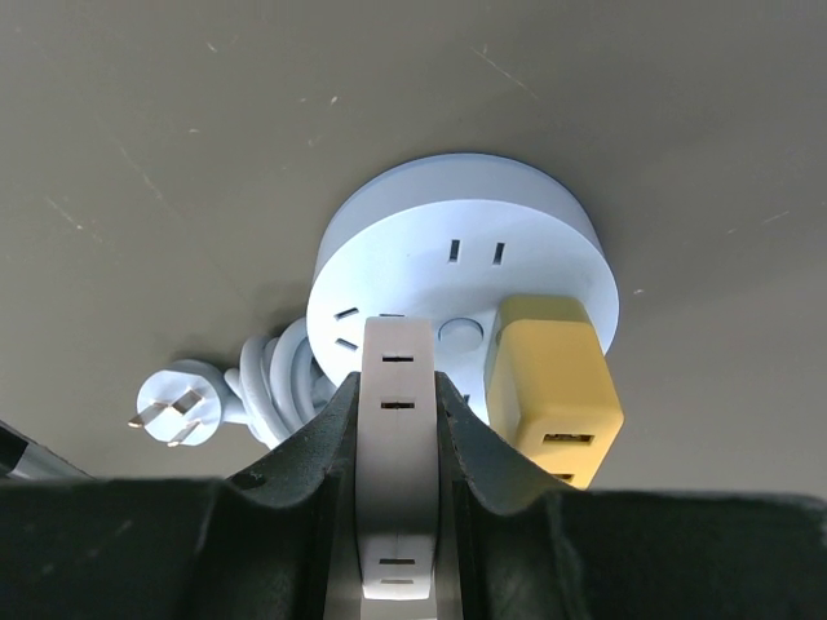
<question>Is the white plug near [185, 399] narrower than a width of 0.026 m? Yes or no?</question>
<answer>no</answer>
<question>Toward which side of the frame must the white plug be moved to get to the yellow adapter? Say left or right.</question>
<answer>right</answer>
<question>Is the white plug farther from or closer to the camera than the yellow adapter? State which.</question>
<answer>farther</answer>
